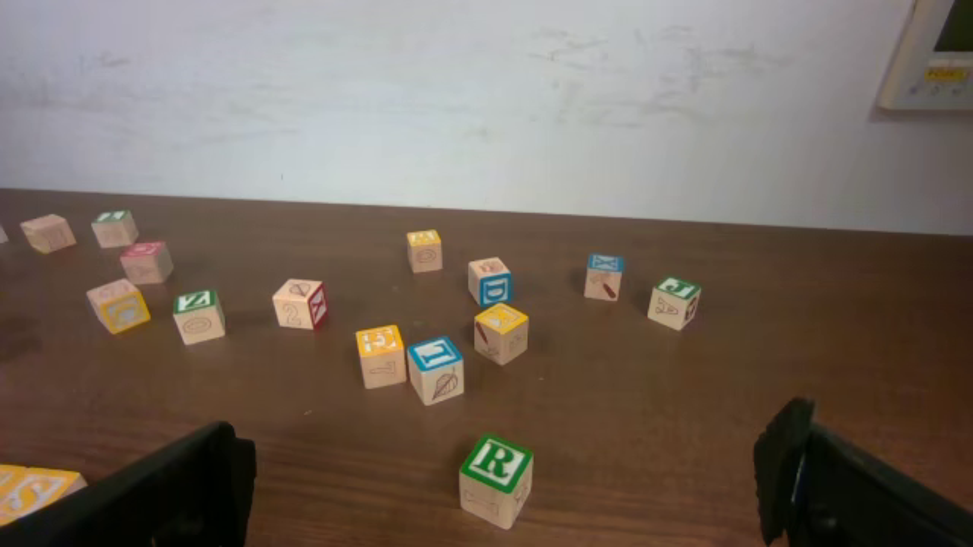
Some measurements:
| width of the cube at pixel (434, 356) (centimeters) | 3.6 |
